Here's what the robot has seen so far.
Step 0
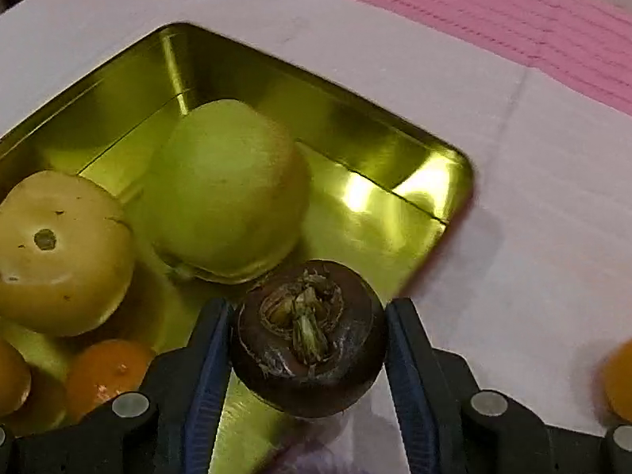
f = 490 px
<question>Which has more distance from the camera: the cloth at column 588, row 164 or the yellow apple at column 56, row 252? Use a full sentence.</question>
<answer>Comparing the cloth at column 588, row 164 and the yellow apple at column 56, row 252, the more distant object is the cloth.</answer>
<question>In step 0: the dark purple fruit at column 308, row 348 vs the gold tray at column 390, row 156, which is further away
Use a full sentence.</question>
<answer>For the dark purple fruit at column 308, row 348 versus the gold tray at column 390, row 156, the deeper object is the gold tray.</answer>
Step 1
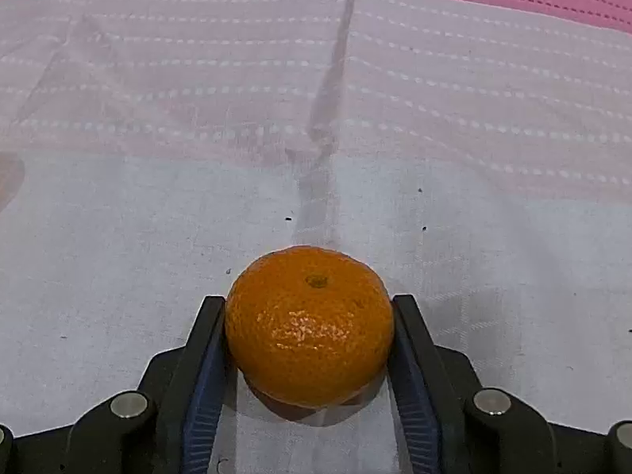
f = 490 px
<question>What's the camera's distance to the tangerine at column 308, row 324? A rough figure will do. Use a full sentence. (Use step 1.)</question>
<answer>The depth of the tangerine at column 308, row 324 is 4 inches.</answer>
